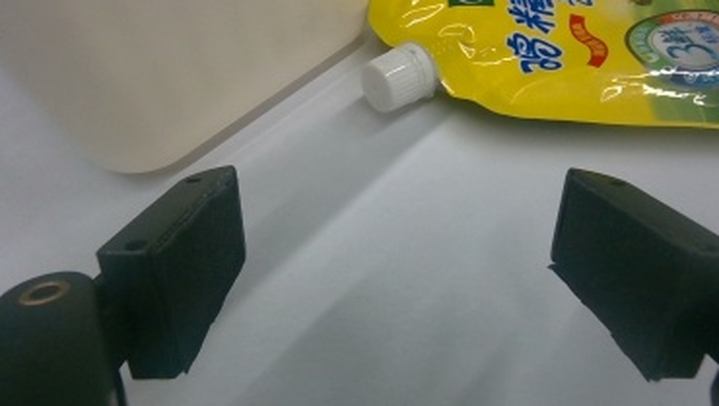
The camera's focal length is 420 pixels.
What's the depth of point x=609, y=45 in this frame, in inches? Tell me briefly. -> Roughly 6.4 in from the viewpoint.
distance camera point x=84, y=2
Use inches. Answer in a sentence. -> Its depth is about 4.0 in.
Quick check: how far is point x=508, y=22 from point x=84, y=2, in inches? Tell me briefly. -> approx 5.8 in
